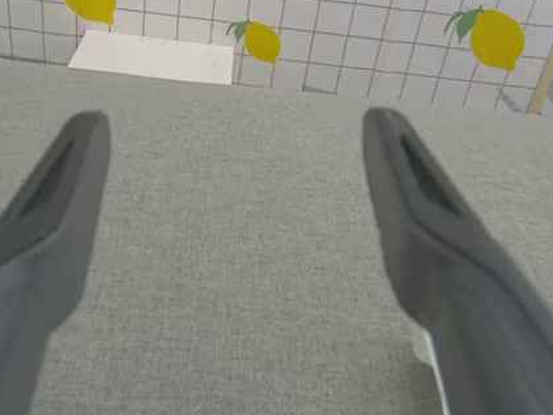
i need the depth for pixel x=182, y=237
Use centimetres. 30.3 centimetres
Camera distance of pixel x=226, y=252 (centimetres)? 30.0 centimetres
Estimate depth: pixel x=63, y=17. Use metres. 0.883 metres
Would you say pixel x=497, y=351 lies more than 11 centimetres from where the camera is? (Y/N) N
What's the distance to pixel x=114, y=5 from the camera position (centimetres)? 87.4 centimetres
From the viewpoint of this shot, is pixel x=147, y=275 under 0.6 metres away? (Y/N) Y
